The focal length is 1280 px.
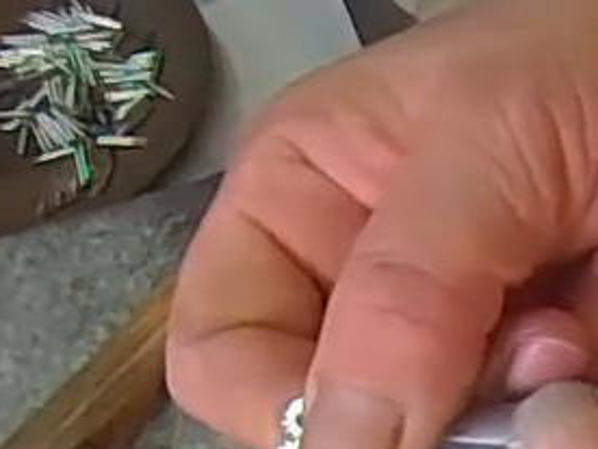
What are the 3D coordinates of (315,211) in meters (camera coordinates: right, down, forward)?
(0.003, -0.002, 0.199)

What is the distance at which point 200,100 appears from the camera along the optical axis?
1.244ft

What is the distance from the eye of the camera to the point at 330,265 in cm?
20.0

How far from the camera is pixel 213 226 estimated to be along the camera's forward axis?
0.654ft

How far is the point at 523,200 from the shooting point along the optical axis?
0.559ft

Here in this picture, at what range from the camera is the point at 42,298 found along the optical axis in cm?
28.2

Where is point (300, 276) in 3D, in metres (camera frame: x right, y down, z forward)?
(0.000, 0.008, 0.199)

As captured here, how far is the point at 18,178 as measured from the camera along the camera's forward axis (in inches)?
14.50

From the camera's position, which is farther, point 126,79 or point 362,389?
point 126,79

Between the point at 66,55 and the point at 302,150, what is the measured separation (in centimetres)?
20.8

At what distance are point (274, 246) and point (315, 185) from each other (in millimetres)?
11

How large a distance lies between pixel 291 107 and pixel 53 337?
9.9cm

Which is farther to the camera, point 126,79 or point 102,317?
point 126,79

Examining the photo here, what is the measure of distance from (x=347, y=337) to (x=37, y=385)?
0.389ft

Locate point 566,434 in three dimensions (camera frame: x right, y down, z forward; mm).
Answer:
(32, 25, 154)

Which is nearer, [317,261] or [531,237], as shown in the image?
[531,237]

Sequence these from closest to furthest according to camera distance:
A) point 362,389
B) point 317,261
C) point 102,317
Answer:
point 362,389
point 317,261
point 102,317

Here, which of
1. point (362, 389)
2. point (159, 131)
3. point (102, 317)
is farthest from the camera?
point (159, 131)

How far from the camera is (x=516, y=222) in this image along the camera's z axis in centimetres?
17.0

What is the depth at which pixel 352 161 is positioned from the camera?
19.6 centimetres

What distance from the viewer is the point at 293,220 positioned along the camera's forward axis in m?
0.20

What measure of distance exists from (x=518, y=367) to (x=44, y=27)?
0.854 feet

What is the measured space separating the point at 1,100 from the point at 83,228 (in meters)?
0.11
